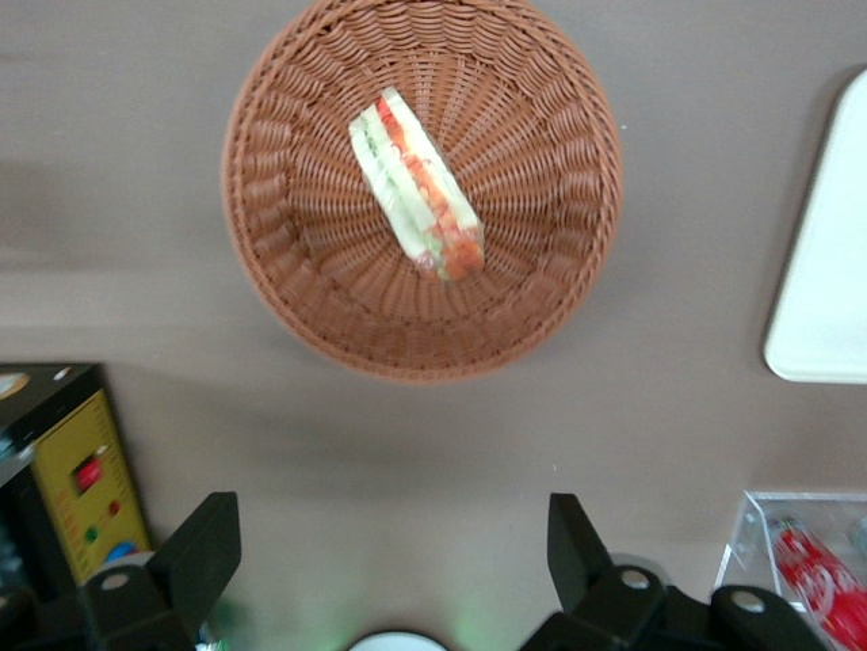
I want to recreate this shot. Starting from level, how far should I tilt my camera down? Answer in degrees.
68
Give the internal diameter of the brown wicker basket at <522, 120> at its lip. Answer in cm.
27.1
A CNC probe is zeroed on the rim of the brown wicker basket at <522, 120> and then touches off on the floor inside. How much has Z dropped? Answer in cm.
4.9
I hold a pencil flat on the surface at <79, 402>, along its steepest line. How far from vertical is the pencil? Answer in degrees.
2
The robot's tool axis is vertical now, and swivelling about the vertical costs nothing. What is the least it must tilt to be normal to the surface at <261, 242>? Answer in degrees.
64
